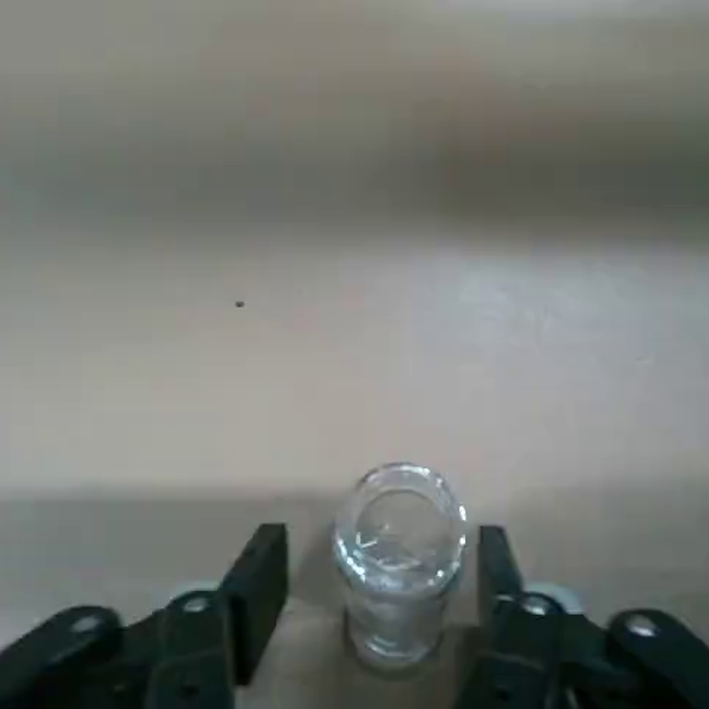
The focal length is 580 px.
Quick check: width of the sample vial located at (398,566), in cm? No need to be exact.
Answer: Approximately 3 cm.
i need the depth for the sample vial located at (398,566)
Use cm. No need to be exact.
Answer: Approximately 12 cm.
